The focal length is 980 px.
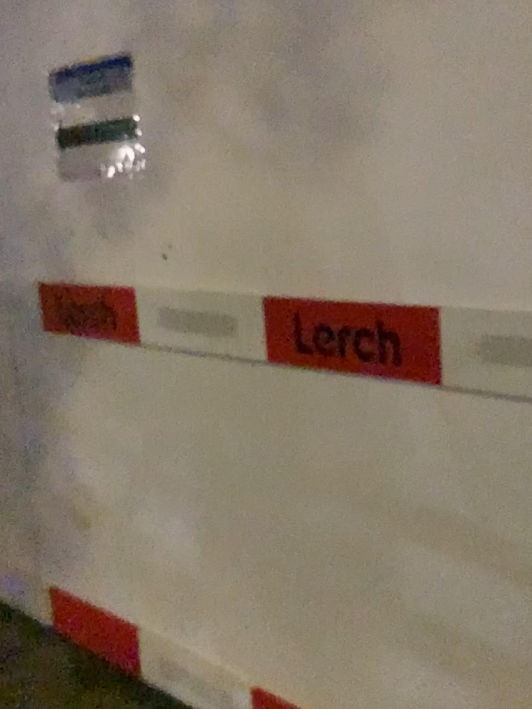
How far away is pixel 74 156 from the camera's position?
8.81ft

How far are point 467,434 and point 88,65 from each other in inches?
56.5

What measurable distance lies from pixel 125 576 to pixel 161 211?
1103 mm

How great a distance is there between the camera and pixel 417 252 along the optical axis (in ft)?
5.99

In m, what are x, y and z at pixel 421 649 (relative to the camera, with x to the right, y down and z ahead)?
(0.32, 0.61, 1.99)

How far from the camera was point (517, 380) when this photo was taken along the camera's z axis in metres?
1.69

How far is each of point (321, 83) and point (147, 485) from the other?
1.25 meters

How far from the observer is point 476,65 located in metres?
1.66

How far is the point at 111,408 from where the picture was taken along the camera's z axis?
278 centimetres

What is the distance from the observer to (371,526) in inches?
80.6

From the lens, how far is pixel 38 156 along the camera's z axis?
2842 mm

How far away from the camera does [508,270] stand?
1677 millimetres

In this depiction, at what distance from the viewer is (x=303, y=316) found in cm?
208

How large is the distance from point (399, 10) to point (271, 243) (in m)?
0.58

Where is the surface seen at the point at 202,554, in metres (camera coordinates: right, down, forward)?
(-0.16, 0.51, 2.54)

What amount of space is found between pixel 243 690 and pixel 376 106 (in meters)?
1.49

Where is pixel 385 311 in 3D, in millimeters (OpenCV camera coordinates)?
(233, -83, 1899)
